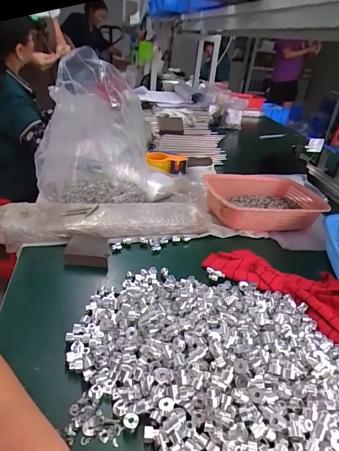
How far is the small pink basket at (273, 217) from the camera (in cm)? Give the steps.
Edges: (206, 203), (330, 206)
Physical size ≈ 32.7 cm
Size in the image = sqrt((330 - 206)^2 + (206 - 203)^2) = 124 px
Focal length ≈ 330 px
Distance = focal length * physical size / size in the image = 330 * 32.7 / 124 = 87.0 cm
